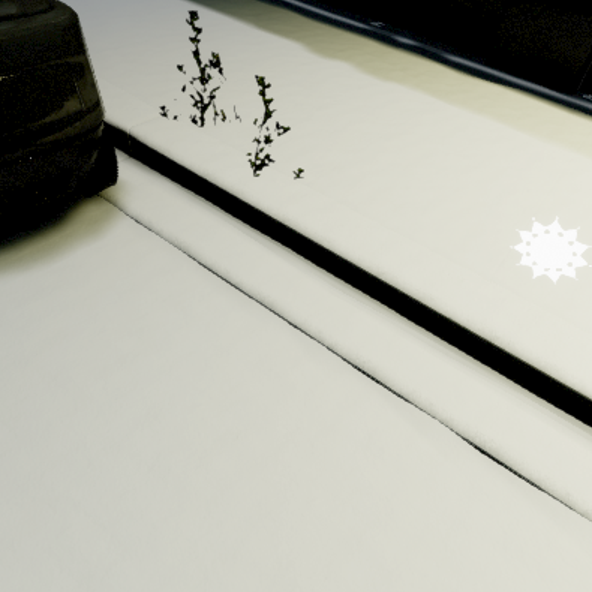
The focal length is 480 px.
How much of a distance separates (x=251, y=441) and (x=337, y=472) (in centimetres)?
39

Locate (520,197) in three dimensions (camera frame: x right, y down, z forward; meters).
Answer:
(1.55, -0.69, 3.21)

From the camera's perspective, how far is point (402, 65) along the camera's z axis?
4715mm

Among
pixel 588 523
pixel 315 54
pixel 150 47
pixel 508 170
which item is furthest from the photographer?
pixel 315 54

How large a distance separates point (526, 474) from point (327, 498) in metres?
0.87

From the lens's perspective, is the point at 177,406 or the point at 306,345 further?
the point at 306,345

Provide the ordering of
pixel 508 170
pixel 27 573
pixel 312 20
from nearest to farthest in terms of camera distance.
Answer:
pixel 27 573, pixel 508 170, pixel 312 20

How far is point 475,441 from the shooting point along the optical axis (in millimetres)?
2161

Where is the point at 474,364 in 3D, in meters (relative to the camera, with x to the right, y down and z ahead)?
(0.90, 0.34, 2.41)

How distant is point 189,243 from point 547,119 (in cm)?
348

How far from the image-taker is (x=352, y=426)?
2203mm

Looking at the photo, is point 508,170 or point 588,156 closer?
point 508,170

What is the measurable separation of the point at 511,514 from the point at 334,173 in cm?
218

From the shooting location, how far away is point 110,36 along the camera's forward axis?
14.4 feet

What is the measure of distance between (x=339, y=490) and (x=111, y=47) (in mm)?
4160

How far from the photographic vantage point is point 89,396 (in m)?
2.18

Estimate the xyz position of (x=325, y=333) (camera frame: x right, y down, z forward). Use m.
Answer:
(0.16, 0.19, 2.46)

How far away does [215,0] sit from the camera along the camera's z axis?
18.0 ft

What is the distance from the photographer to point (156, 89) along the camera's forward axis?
3718 mm

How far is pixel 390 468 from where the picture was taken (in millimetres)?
2088

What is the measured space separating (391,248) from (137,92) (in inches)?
95.6

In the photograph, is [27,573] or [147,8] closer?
[27,573]

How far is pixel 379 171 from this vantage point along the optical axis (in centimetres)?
324
